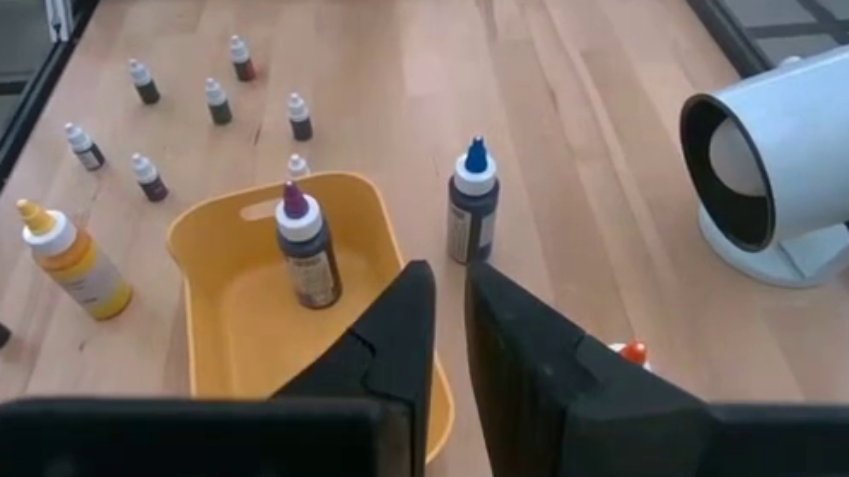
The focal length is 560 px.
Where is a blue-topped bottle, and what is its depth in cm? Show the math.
Location: (474, 182)
Opposite edges: (450, 198), (498, 201)
Size in pixels = sqrt((498 - 450)**2 + (201 - 198)**2) = 48 px
True size ~ 3.2 cm
Distance = focal length * true size / size in pixels = 560 * 3.2 / 48 = 37.3 cm
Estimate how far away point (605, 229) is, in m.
0.45
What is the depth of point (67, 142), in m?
0.54
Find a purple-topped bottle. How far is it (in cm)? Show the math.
Location: (303, 233)
Opposite edges: (281, 253), (330, 236)
Size in pixels = sqrt((330 - 281)**2 + (253 - 236)**2) = 52 px
True size ~ 3.4 cm
Distance = focal length * true size / size in pixels = 560 * 3.4 / 52 = 36.6 cm
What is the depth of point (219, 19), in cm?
66.1
